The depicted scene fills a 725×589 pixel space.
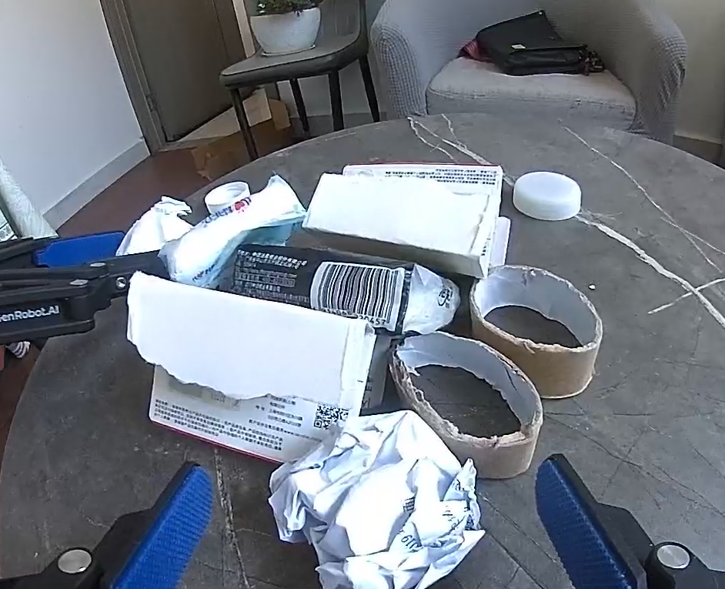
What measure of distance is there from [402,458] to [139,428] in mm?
120

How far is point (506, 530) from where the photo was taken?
0.121 metres

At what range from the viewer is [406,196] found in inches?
6.83

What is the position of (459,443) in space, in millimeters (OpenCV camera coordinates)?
(28, 42, 129)

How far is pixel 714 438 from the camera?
0.413 ft

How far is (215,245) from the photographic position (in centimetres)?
15.6

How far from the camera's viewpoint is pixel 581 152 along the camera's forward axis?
304 mm

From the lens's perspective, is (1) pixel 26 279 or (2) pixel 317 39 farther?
(2) pixel 317 39

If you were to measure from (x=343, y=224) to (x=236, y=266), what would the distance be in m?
0.043

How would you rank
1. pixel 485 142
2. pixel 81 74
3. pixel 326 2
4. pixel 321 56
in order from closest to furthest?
1. pixel 485 142
2. pixel 321 56
3. pixel 326 2
4. pixel 81 74

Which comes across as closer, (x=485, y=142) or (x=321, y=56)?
(x=485, y=142)

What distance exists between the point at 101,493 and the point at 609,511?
0.170 metres

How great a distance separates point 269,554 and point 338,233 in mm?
116

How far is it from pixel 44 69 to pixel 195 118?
0.980 metres

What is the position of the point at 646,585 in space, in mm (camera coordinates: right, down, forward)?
(48, 48, 58)

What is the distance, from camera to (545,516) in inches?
3.82

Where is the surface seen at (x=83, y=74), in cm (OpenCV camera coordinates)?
(-131.2, -106.6, 177.6)

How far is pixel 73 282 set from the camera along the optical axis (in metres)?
0.155

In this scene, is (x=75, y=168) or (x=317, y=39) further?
(x=75, y=168)

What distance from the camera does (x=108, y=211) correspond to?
1783mm

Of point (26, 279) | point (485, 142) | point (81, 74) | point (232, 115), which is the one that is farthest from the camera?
point (232, 115)

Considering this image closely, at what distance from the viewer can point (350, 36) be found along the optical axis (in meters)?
1.351

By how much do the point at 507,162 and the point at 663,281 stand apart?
0.480 ft
